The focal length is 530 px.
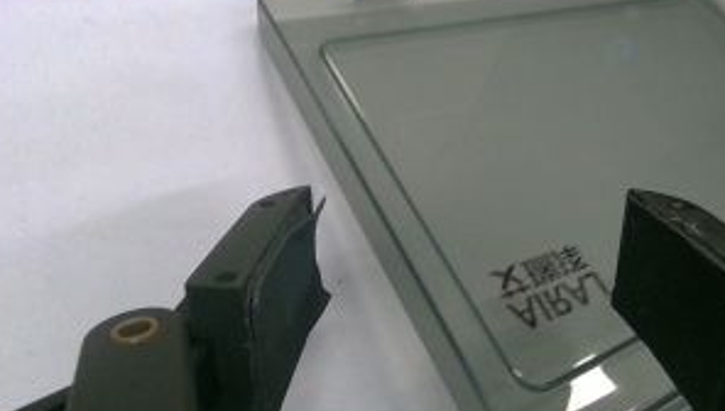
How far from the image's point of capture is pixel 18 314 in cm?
10.9

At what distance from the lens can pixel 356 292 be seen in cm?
12.4

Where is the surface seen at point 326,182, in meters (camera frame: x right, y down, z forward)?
(-0.009, -0.006, 0.137)

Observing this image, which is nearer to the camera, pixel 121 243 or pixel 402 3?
pixel 121 243

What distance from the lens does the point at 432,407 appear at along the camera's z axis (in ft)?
0.379

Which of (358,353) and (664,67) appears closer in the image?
(358,353)

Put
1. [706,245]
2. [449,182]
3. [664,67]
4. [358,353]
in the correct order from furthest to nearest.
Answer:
[664,67] > [449,182] > [358,353] > [706,245]

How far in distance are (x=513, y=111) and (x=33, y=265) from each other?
5.11 inches

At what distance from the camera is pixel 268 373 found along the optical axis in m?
0.076

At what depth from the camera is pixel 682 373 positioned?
0.073 metres

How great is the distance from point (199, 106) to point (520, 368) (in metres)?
0.100

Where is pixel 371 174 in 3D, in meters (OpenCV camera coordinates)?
(0.002, -0.008, 0.135)

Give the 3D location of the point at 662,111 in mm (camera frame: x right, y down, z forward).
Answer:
(105, -33, 178)

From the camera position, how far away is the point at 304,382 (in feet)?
0.370

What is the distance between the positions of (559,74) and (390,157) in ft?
0.242

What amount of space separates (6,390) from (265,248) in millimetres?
63

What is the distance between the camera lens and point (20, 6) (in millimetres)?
143

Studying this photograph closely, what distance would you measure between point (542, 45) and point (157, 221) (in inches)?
5.34

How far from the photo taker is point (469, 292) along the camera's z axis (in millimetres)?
115

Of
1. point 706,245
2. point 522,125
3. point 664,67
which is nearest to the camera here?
point 706,245

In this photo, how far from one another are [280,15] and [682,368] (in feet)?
0.450

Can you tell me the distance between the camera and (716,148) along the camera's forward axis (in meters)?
0.175

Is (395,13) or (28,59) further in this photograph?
(395,13)
